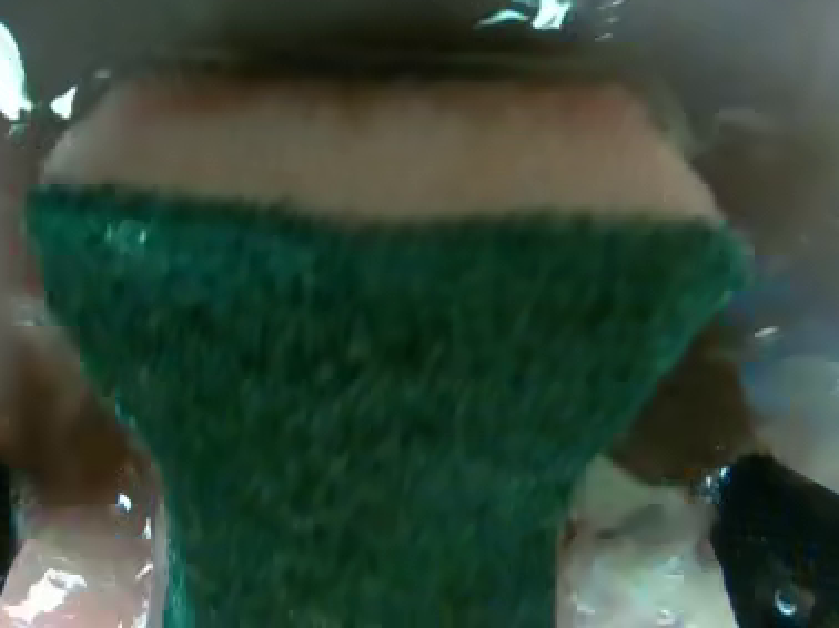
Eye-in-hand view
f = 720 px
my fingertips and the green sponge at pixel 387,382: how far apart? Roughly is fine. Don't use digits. four centimetres
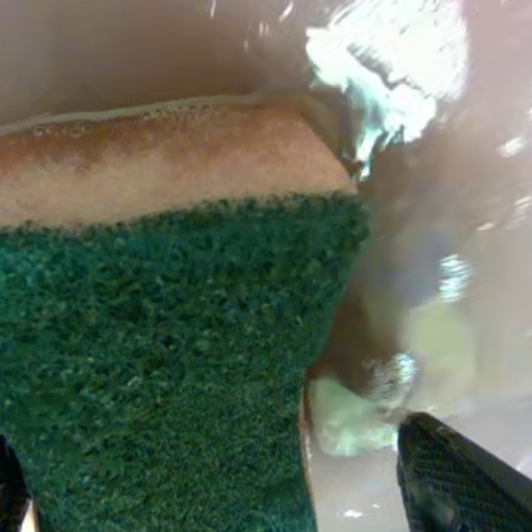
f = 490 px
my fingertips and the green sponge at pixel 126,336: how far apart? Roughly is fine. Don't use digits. five centimetres
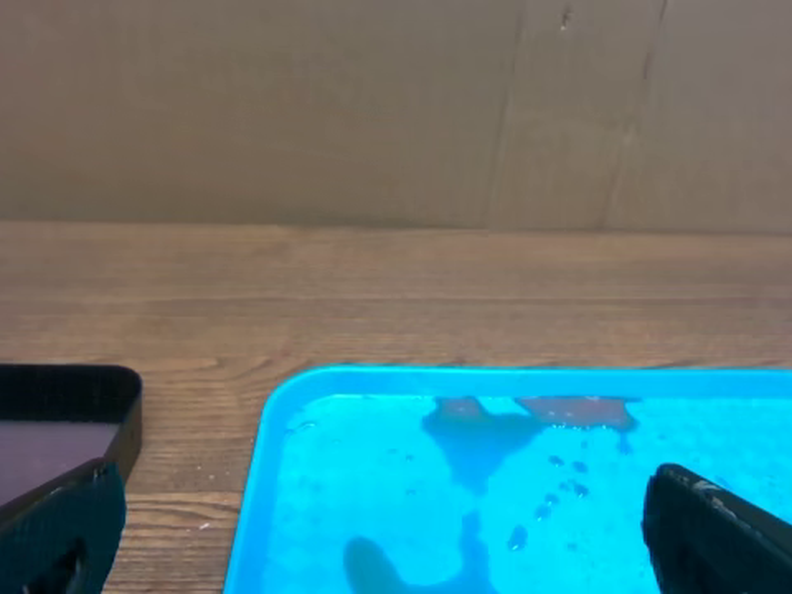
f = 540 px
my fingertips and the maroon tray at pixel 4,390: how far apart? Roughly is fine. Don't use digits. thirty-one centimetres
